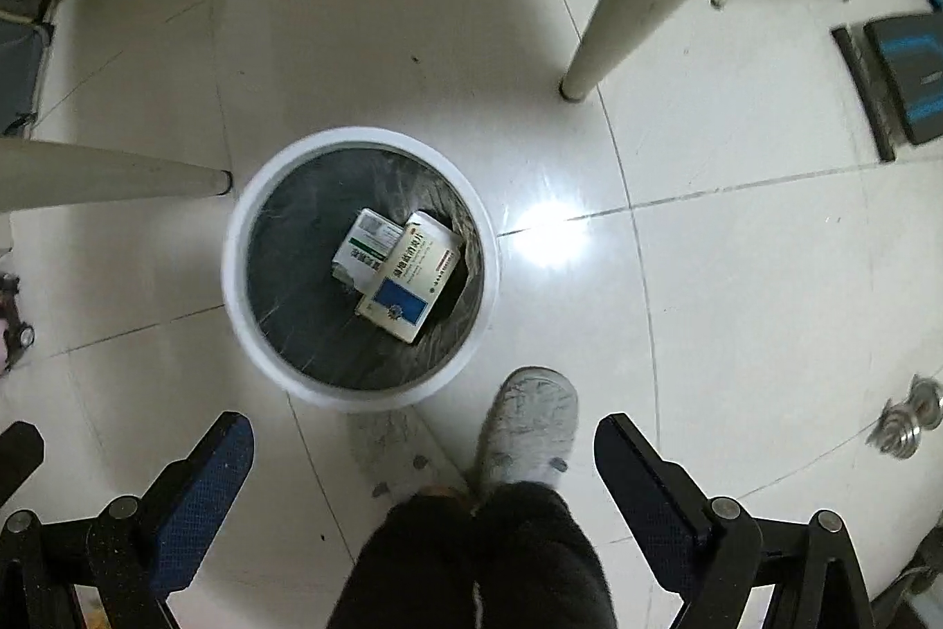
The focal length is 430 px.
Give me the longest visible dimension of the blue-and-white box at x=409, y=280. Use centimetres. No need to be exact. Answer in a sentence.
The physical length of the blue-and-white box at x=409, y=280 comes to roughly 13 cm.

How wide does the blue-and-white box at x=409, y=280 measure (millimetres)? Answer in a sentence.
Measured across, the blue-and-white box at x=409, y=280 comes to 70 mm.

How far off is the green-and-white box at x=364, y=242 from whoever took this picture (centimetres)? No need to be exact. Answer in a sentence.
The green-and-white box at x=364, y=242 appears at a camera distance of 46 cm.

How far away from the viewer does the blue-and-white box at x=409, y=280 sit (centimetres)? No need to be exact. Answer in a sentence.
In this image, the depth of the blue-and-white box at x=409, y=280 is roughly 44 cm.

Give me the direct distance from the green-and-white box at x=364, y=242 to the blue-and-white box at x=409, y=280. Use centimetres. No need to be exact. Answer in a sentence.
The blue-and-white box at x=409, y=280 lies at a distance from the green-and-white box at x=364, y=242 of about 7 cm.

